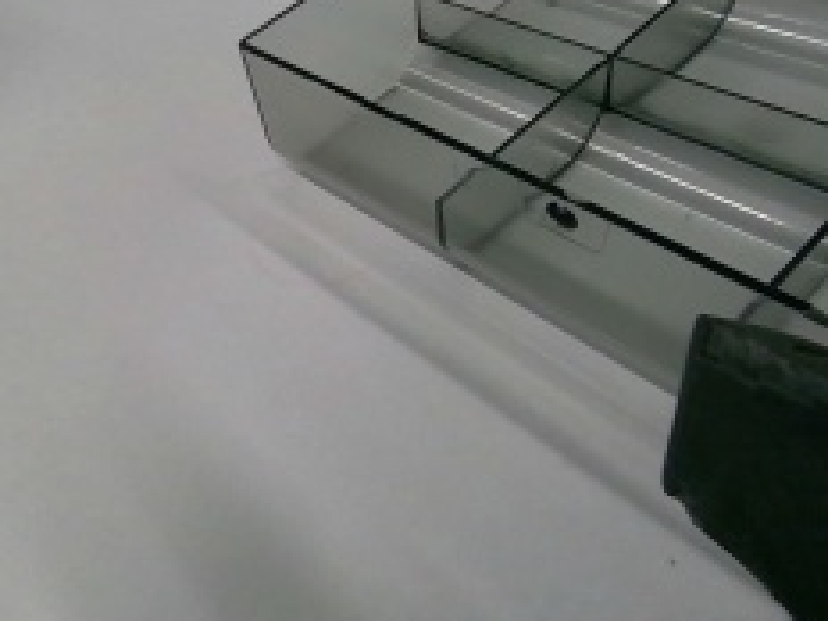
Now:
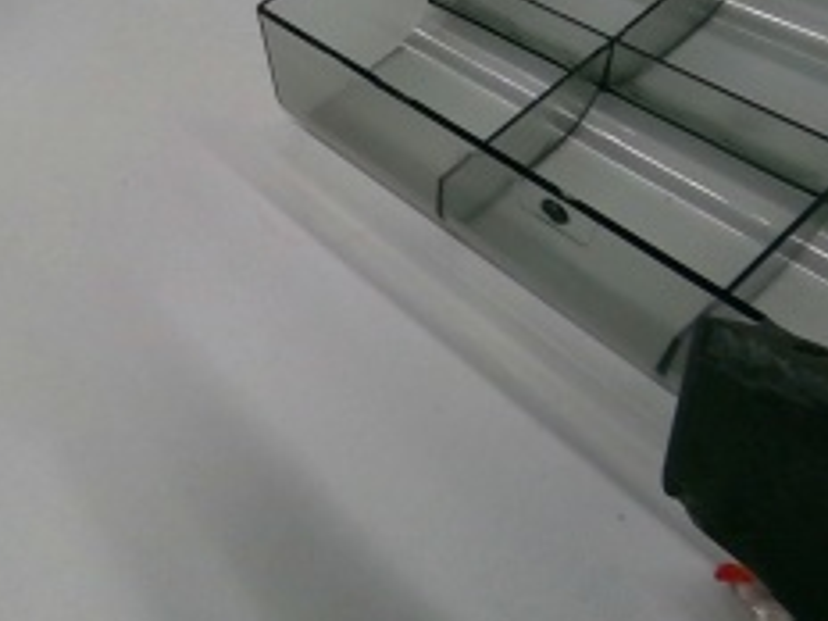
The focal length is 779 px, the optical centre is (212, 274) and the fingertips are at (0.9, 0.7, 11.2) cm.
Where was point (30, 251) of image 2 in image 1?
[19, 309]
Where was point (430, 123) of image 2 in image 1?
[425, 140]
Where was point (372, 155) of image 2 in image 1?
[370, 189]
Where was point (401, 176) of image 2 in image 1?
[401, 210]
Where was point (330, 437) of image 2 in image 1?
[334, 485]
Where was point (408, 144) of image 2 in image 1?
[407, 177]
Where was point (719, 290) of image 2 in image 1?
[762, 286]
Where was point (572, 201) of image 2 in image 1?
[581, 203]
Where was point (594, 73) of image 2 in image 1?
[594, 92]
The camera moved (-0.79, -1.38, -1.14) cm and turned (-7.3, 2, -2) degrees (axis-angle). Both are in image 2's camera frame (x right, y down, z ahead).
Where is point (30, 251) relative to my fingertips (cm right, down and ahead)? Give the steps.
Same point in image 1: (19, 309)
Lens distortion: small
Without the rotation = (19, 309) rotated by (7.3, -2, 2) degrees = (-10, 202)
Shift in y = 202 − 251 = -49 px
Pixels from centre = 202 − 274 = -72 px
Depth = (focal length × move down − pixels from centre × move ahead) ÷ shift = (779 × (-1.38) − (-72) × (-1.14)) ÷ (-49) = (-1075.02 − 82.08) ÷ (-49) = -1157.1 ÷ (-49) = 23.6 cm
Right of the camera = (x − centre x) × depth ÷ focal length = (30 − 212) × 23.6 ÷ 779 = -5.5 cm
Down from the camera = (y − centre y) × depth ÷ focal length = (251 − 274) × 23.6 ÷ 779 = -0.7 cm
From the fingertips = (right, down, depth) − fingertips = (-5.5, -0.7, 23.6) − (0.9, 0.7, 11.2) = (-6.4, -1.4, 12.4) cm
Between the fingers? no
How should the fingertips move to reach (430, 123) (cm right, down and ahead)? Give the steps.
Same point in image 1: (425, 140)
Lens distortion: small
Without the rotation = (425, 140) rotated by (7.3, -2, 2) degrees = (408, 44)
Shift in y = 44 − 123 = -79 px
Pixels from centre = 44 − 274 = -230 px
Depth = (focal length × move down − pixels from centre × move ahead) ÷ shift = (779 × (-1.38) − (-230) × (-1.14)) ÷ (-79) = (-1075.02 − 262.2) ÷ (-79) = -1337.22 ÷ (-79) = 16.9 cm
Right of the camera = (x − centre x) × depth ÷ focal length = (430 − 212) × 16.9 ÷ 779 = 4.7 cm
Down from the camera = (y − centre y) × depth ÷ focal length = (123 − 274) × 16.9 ÷ 779 = -3.3 cm
From the fingertips = (right, down, depth) − fingertips = (4.7, -3.3, 16.9) − (0.9, 0.7, 11.2) = (3.8, -4.0, 5.7) cm
Between the fingers? no
